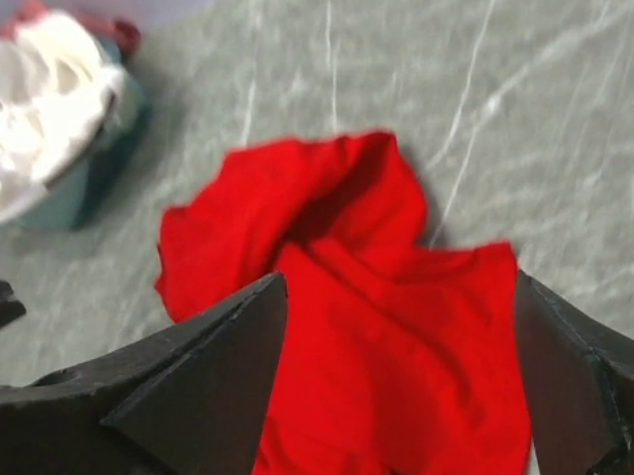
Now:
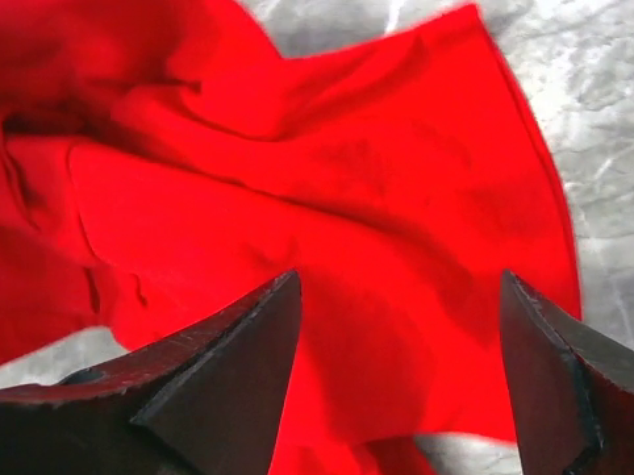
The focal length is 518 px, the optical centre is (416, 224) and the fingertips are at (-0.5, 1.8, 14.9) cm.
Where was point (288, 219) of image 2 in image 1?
[383, 323]
